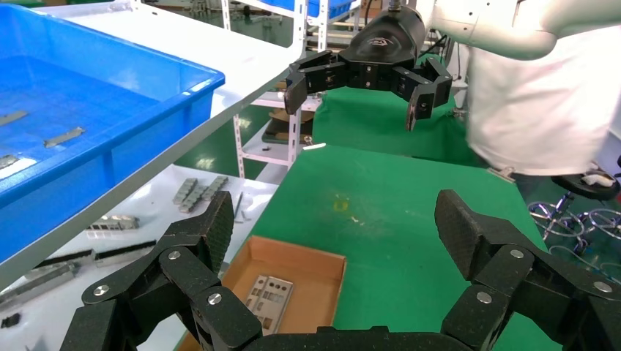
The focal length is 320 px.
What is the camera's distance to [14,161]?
1.029 ft

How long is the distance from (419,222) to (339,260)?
262 mm

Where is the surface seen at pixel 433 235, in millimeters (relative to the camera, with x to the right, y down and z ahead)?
(261, 121, 682)

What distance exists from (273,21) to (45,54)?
4314 millimetres

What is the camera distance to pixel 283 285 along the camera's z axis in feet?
1.799

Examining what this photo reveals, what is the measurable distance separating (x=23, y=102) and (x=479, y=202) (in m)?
0.890

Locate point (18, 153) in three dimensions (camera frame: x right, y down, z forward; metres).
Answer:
(-0.301, -0.027, 0.325)

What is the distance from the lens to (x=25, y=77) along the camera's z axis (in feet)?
1.467

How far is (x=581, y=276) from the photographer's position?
0.309 feet

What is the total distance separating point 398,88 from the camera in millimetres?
311

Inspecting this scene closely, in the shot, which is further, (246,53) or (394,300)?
(246,53)

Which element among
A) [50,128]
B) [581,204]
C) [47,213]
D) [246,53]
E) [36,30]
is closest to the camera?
[47,213]

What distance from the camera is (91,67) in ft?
1.583

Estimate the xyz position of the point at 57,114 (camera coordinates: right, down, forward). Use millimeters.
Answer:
(-317, -82, 394)

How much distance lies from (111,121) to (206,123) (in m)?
0.116

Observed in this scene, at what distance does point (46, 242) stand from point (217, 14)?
4456 mm

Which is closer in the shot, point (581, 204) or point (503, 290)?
point (503, 290)

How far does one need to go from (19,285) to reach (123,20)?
0.625 metres

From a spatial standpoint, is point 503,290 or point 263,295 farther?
point 263,295

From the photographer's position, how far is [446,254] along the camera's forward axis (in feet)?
2.092

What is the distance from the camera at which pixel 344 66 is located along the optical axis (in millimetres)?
322

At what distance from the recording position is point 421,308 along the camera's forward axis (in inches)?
20.98

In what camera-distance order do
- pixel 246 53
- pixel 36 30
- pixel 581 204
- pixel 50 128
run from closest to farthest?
1. pixel 50 128
2. pixel 36 30
3. pixel 246 53
4. pixel 581 204
